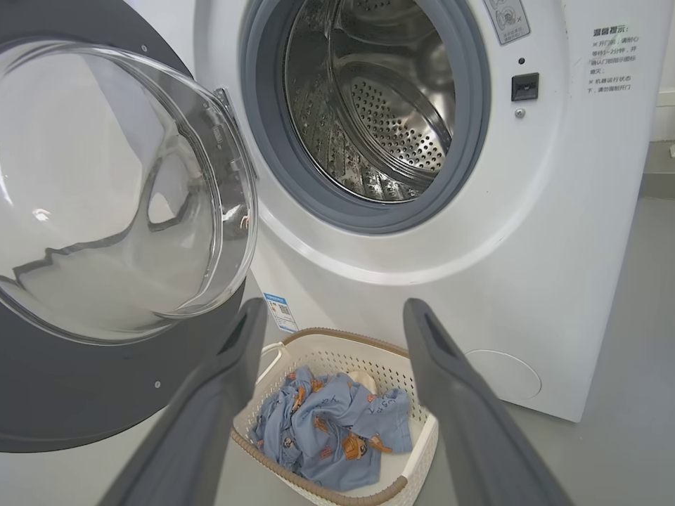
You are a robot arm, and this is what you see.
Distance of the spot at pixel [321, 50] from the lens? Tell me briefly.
The spot at pixel [321, 50] sits 603 millimetres from the camera.
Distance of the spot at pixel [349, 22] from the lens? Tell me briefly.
The spot at pixel [349, 22] sits 584 millimetres from the camera.
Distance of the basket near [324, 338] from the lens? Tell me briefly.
The basket near [324, 338] sits 561 millimetres from the camera.
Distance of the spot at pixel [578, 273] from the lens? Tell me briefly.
The spot at pixel [578, 273] sits 335 millimetres from the camera.
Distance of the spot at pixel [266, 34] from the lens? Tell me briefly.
The spot at pixel [266, 34] sits 398 millimetres from the camera.
